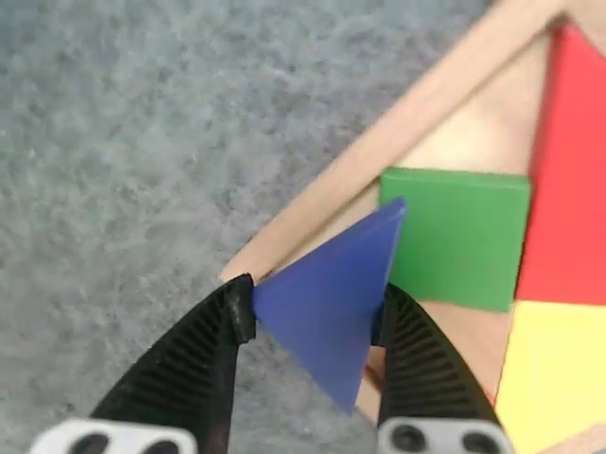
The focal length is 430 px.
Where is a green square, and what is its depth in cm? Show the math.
Pixel: (462, 237)
Endpoints: (447, 302), (456, 171)
Size in the image = sqrt((456 - 447)**2 + (302 - 171)**2) = 131 px
Actual size ~ 3.9 cm
Distance = focal length * actual size / size in the image = 430 * 3.9 / 131 = 12.8 cm
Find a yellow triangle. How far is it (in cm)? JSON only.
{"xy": [555, 374], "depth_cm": 13.4}
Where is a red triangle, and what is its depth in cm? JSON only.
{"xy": [574, 160], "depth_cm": 10.8}
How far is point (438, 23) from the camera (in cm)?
10.7
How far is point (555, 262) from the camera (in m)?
0.119
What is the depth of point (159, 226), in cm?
14.1
